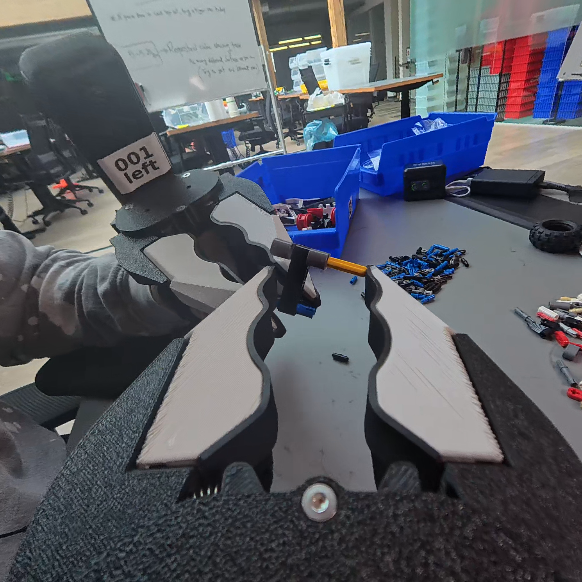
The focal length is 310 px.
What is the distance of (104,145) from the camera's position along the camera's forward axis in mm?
200

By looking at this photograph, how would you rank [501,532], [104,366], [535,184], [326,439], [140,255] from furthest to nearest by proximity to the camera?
[535,184] > [104,366] > [326,439] > [140,255] > [501,532]

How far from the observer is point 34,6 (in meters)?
5.30

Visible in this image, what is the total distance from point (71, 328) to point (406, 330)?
1.197ft

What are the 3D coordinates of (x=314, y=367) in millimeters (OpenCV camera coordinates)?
(25, 73, 293)

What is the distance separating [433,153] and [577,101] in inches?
181.03

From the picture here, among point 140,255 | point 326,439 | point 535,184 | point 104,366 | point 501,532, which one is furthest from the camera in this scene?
point 535,184

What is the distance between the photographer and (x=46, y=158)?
397.3 cm

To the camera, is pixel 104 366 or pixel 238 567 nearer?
pixel 238 567

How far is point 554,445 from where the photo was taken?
58 millimetres

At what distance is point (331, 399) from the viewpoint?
0.26m

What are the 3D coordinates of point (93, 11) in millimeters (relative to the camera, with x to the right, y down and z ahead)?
(-1038, -1493, 1875)

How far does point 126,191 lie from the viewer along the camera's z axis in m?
0.23

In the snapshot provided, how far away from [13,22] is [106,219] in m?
4.20

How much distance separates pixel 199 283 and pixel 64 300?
253 millimetres

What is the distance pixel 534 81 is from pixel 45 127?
6032 mm

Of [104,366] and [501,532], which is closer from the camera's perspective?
[501,532]

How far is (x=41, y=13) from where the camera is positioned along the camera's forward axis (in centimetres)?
534.1

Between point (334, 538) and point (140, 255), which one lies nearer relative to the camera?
point (334, 538)

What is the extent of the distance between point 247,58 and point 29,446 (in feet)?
8.37

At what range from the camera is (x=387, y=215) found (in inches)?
21.90

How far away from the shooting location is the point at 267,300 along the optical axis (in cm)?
11.1

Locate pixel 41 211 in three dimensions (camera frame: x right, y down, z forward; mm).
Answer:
(-2964, -947, 4212)
